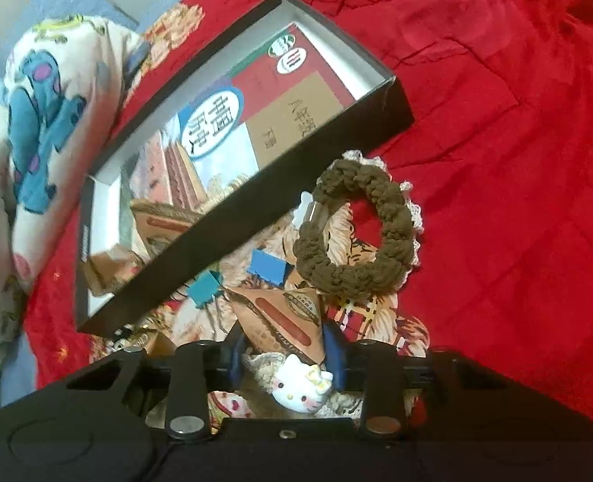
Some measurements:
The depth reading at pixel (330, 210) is 18.3 cm.
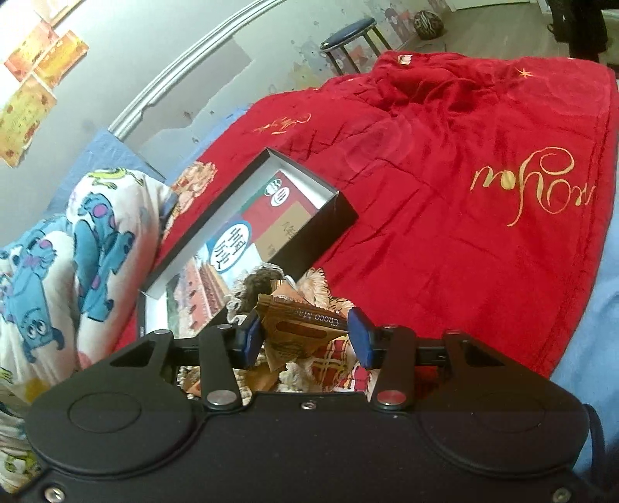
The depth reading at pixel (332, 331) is 13.7 cm.
